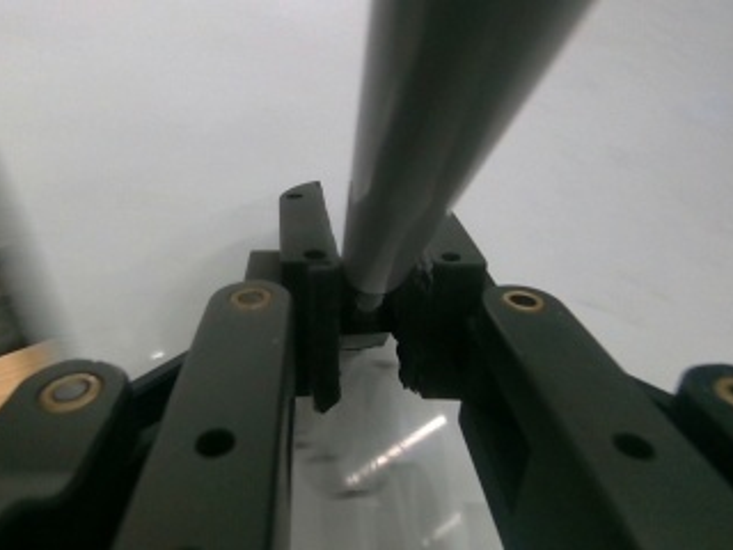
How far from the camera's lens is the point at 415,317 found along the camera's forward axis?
0.09m

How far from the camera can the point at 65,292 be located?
93mm

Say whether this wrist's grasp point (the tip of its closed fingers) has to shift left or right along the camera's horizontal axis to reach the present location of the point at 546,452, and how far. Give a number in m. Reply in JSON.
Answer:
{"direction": "right", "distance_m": 0.026}

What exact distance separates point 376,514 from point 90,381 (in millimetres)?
71

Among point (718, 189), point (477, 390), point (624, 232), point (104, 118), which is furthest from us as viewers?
point (718, 189)

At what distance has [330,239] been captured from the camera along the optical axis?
9.2 centimetres

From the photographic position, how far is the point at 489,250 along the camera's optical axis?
14.1 centimetres

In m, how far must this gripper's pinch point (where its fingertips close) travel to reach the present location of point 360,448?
0.04

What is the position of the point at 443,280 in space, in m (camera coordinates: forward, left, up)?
(0.085, -0.013, -0.001)

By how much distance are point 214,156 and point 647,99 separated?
0.17 meters

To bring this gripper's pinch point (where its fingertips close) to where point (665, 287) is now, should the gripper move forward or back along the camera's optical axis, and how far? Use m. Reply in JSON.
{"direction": "forward", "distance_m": 0.061}

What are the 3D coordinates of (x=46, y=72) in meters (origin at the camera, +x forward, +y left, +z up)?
(0.102, 0.070, 0.044)

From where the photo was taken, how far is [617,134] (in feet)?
0.59

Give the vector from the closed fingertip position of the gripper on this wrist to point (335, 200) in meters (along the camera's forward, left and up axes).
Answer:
(0.015, 0.004, 0.014)

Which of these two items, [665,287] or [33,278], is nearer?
[33,278]

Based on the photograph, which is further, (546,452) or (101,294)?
(101,294)

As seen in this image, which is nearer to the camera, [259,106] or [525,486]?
[525,486]

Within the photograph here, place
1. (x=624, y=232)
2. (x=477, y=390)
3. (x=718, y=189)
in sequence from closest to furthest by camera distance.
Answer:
(x=477, y=390)
(x=624, y=232)
(x=718, y=189)

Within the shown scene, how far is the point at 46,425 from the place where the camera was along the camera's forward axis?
2.11 inches

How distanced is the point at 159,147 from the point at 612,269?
13.6cm

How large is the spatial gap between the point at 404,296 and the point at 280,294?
0.03 metres

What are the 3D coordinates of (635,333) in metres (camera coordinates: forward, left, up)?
(0.157, -0.081, -0.018)

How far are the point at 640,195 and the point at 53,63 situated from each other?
0.18 m

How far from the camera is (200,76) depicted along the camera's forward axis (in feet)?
0.39

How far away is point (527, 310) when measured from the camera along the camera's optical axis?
0.08 metres

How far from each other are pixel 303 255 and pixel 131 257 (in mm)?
40

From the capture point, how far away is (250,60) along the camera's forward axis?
12.5 centimetres
